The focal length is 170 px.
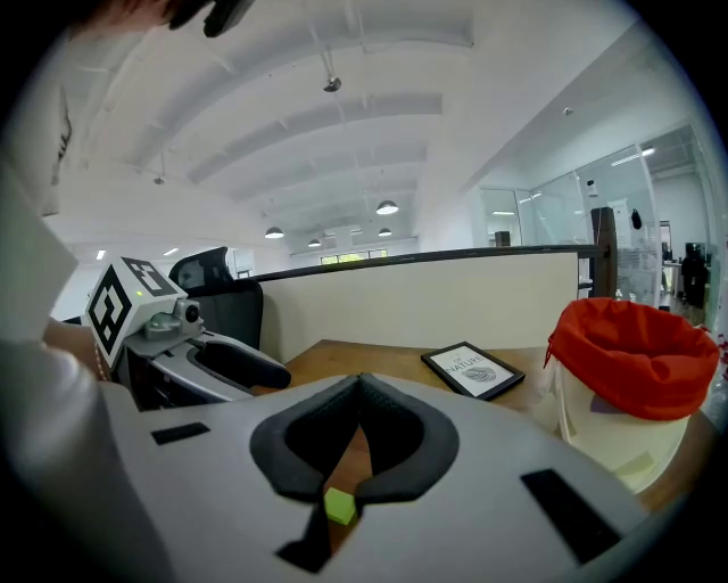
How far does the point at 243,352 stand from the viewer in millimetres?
156

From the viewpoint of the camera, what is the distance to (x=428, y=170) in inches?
136.09

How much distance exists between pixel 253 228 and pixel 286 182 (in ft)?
6.449

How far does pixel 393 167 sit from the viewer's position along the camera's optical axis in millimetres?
3655

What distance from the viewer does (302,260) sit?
20.123ft

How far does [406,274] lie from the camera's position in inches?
23.02

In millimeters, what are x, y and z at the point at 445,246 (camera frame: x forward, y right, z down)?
(3959, 2068, -1086)

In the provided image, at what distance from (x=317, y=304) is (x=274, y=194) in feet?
16.203

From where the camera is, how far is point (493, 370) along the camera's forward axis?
0.304 metres

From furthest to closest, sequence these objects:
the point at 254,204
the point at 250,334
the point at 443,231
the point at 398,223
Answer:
the point at 398,223 > the point at 254,204 > the point at 443,231 > the point at 250,334

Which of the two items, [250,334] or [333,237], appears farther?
[333,237]

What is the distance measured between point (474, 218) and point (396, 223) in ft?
9.954

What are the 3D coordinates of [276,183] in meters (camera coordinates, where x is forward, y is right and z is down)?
(3.730, -2.188, -2.729)

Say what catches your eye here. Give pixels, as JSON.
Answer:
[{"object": "green block", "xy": [338, 505]}]

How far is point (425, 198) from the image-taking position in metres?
4.107

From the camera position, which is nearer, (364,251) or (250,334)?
(250,334)

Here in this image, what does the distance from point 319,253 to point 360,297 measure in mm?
5848

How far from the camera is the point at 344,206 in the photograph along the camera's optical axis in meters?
5.154
